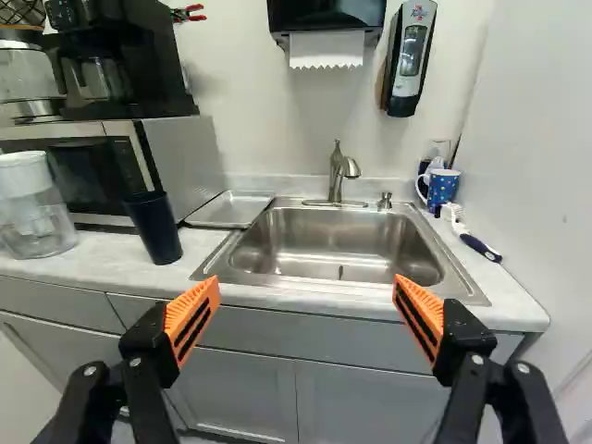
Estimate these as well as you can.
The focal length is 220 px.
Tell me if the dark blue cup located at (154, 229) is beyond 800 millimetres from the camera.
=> nope
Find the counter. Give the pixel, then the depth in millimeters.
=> (92, 265), 543 millimetres
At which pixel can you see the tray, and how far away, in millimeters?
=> (231, 208), 838 millimetres
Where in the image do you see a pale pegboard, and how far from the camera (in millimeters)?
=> no pale pegboard in view
